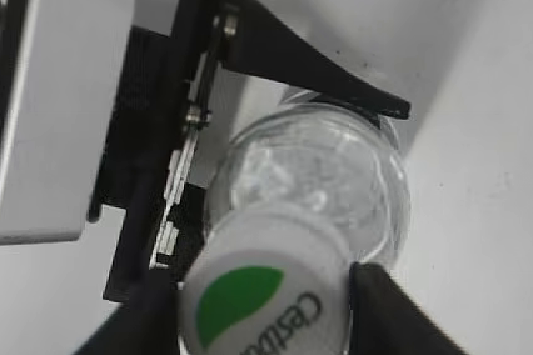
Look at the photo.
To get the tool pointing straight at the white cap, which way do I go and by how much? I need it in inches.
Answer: Left: 0.0 in, up: 0.4 in
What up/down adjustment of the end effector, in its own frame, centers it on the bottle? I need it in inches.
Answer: Up: 0.6 in
